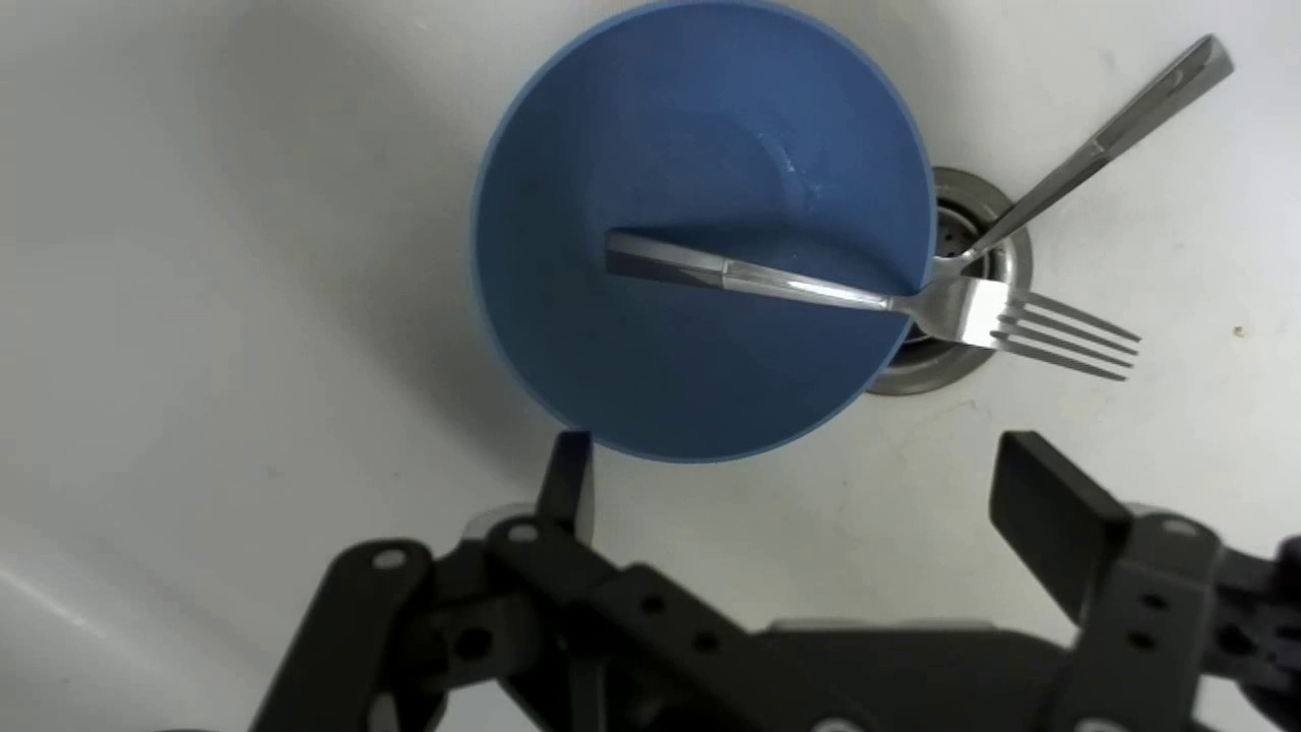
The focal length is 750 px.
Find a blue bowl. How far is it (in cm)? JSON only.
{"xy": [691, 168], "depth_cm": 32.0}
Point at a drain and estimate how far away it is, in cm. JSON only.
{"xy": [915, 381], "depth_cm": 37.2}
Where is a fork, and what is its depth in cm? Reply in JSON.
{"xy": [832, 294], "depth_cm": 30.2}
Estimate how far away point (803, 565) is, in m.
0.406
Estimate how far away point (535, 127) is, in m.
0.273
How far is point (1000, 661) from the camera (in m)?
0.090
